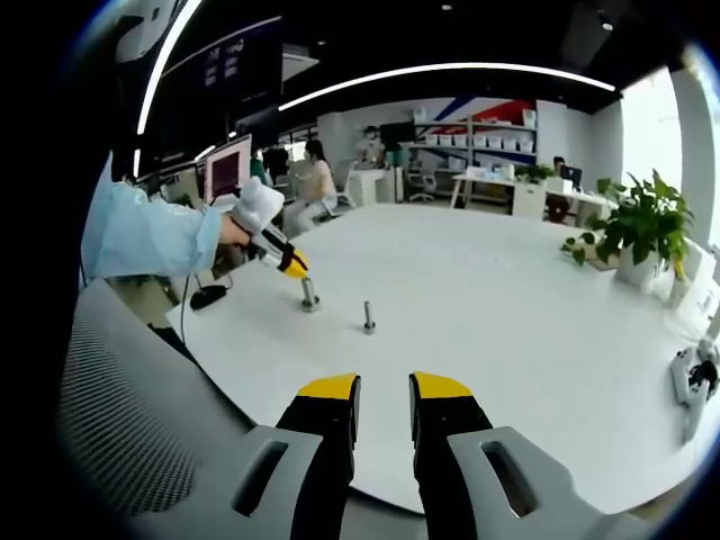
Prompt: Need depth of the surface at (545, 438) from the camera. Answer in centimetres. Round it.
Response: 17 centimeters

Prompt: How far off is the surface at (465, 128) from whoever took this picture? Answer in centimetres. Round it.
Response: 437 centimeters

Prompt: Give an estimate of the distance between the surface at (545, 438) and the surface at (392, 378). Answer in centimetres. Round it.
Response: 23 centimeters

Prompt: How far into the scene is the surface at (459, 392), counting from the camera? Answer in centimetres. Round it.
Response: 8 centimeters

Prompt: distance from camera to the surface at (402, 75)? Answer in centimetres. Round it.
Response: 424 centimeters

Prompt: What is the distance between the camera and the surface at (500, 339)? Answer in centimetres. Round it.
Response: 34 centimeters

